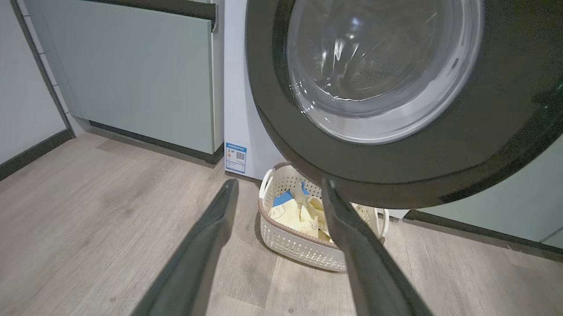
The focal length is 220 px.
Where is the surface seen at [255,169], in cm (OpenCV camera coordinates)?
(-7.9, 5.4, 69.5)

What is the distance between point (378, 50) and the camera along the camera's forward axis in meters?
0.439

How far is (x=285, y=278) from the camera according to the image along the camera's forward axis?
0.508 metres

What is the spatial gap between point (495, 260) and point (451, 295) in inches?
10.18

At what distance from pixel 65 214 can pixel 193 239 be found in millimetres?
766

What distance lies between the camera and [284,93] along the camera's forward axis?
47.4 centimetres

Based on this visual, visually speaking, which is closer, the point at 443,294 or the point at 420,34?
the point at 420,34

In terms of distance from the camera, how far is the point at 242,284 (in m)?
0.486

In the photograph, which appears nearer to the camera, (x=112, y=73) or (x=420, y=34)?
(x=420, y=34)

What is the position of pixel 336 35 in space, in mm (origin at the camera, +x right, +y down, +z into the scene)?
(118, -246, 444)

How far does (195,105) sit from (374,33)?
47.5cm

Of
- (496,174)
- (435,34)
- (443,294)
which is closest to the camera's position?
(496,174)

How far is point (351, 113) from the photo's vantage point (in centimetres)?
51.7

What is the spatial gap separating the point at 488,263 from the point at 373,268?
88.5cm

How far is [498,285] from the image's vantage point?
568 mm

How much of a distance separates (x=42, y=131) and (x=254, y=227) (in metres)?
0.791

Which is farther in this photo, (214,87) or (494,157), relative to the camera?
(214,87)

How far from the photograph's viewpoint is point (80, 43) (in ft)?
1.858

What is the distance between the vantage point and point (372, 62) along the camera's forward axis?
455 millimetres

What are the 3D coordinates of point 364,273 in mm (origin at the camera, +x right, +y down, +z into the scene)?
(25, 35, 62)

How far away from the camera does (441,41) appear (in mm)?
392

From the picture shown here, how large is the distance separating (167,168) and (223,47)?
0.470 meters

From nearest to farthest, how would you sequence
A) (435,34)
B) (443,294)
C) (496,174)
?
(496,174), (435,34), (443,294)
